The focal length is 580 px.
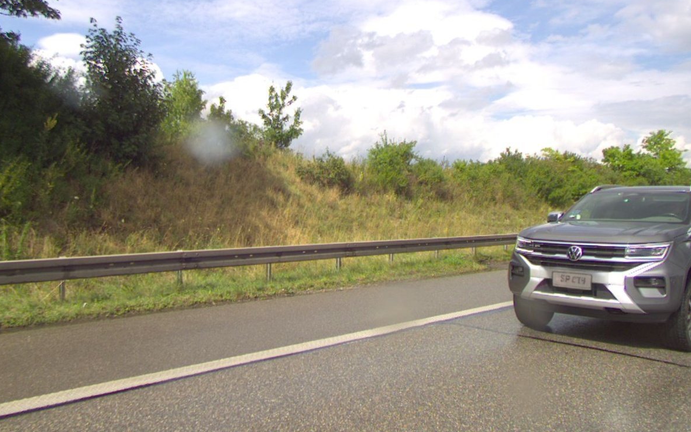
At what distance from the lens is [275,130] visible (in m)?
26.0

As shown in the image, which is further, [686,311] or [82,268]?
[82,268]

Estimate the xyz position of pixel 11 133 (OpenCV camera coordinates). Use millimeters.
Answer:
(-7692, -1833, 12606)

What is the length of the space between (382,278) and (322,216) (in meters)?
8.47

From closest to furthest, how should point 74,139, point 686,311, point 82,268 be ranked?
1. point 686,311
2. point 82,268
3. point 74,139

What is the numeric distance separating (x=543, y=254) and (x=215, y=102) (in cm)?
1826

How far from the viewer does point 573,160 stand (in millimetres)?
43237

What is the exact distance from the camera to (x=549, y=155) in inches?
1731

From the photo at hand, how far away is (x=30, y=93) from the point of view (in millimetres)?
13720

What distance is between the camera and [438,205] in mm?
28130

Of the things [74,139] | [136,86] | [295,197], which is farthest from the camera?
[295,197]

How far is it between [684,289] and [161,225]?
34.9ft

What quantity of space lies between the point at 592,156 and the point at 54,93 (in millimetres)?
42904

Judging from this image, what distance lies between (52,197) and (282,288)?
5.84m

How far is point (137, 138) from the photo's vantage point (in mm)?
14393

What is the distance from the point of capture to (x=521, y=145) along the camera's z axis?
3948 centimetres

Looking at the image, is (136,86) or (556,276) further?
(136,86)

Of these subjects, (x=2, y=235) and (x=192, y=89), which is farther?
(x=192, y=89)

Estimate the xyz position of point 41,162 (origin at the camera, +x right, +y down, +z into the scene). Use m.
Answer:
(-7.05, -1.19, 12.76)

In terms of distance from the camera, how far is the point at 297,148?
25327 millimetres

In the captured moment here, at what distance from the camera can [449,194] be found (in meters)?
30.1

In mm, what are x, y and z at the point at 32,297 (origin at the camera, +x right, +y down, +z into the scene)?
(-4384, 1098, 7714)

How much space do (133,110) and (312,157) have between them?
454 inches
